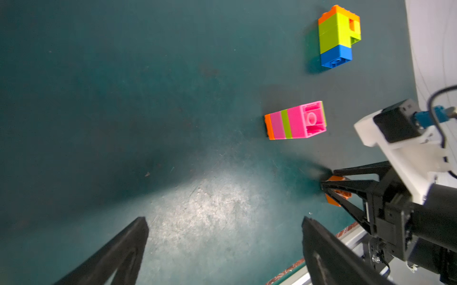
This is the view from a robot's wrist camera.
The orange lego brick at pixel (x=267, y=116) sits, compared with the lime-and-blue build, to the left in the photo.
Sliding the lime-and-blue build over to the orange lego brick at pixel (x=267, y=116) would move it in the image in this vertical direction: down.
